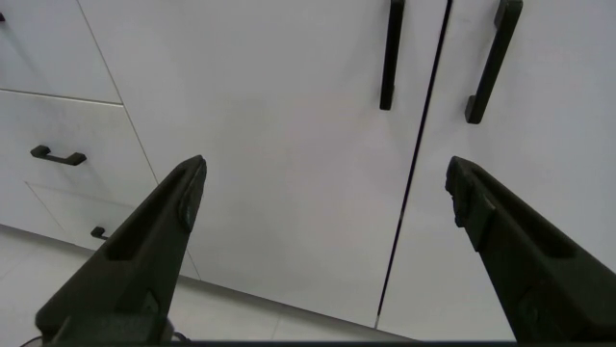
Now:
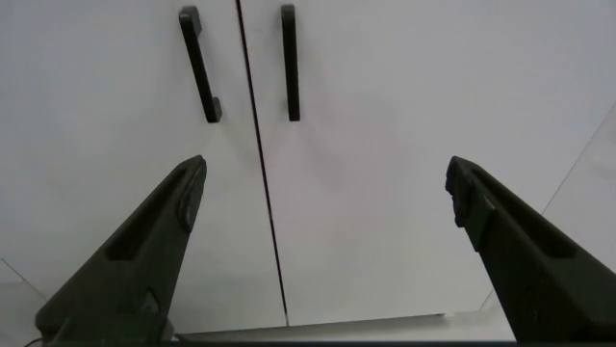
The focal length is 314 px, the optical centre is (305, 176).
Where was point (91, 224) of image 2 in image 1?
[235, 182]
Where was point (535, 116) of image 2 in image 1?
out of view
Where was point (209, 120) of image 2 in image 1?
[381, 107]
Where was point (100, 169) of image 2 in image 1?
[261, 134]
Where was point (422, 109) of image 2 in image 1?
out of view
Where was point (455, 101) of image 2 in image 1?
out of view
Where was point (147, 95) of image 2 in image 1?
[328, 74]
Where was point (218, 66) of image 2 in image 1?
[407, 54]
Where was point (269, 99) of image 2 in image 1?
[448, 96]
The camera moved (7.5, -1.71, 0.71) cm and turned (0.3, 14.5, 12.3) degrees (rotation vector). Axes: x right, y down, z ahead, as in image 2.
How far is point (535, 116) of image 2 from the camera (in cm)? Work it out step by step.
Match in image 1: out of view, so can't triangulate
Depth ≈ 34.2 cm
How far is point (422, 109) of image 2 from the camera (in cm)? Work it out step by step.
Match in image 1: out of view, so can't triangulate
Depth ≈ 32.8 cm
